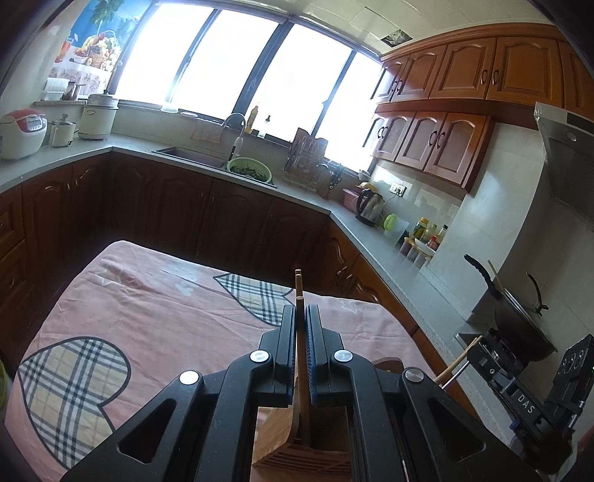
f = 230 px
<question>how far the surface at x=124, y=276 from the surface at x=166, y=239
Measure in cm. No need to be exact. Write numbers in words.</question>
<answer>One hundred six centimetres</answer>
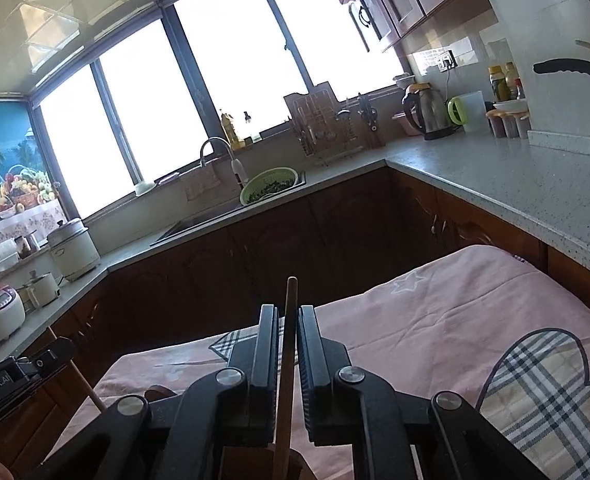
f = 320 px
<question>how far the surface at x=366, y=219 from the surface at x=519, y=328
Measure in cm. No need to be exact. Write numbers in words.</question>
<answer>One hundred seven centimetres</answer>
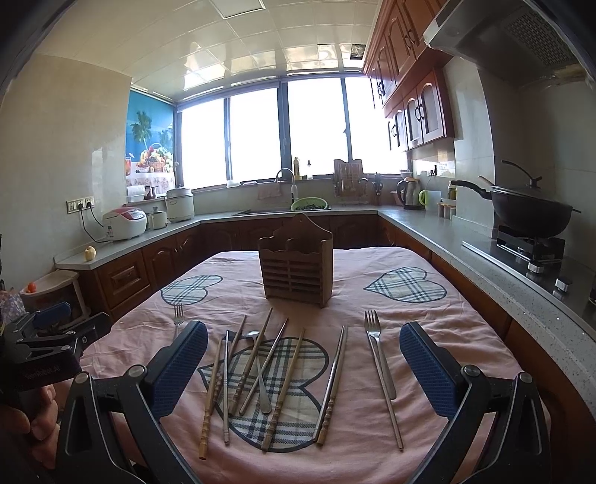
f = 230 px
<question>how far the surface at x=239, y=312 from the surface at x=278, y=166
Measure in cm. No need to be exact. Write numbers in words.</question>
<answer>Two hundred sixteen centimetres</answer>
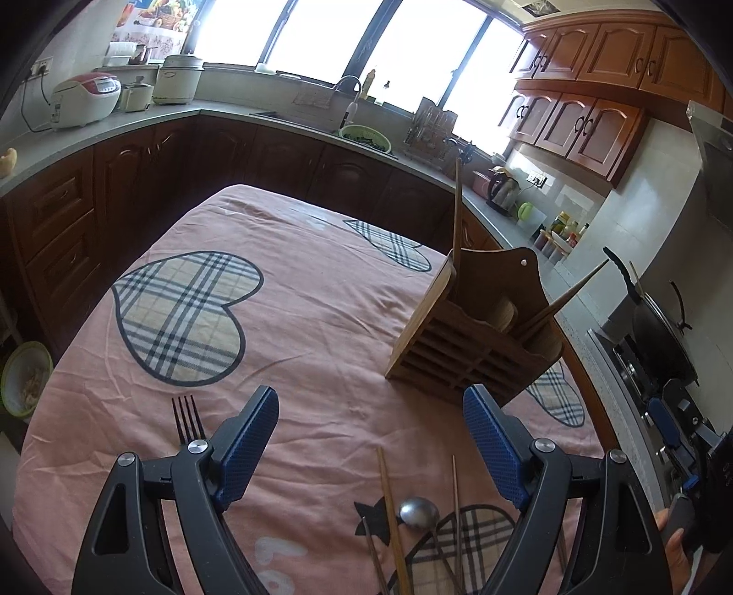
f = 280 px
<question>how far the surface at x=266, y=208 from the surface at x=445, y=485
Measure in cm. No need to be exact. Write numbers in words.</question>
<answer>Fifty-one centimetres</answer>
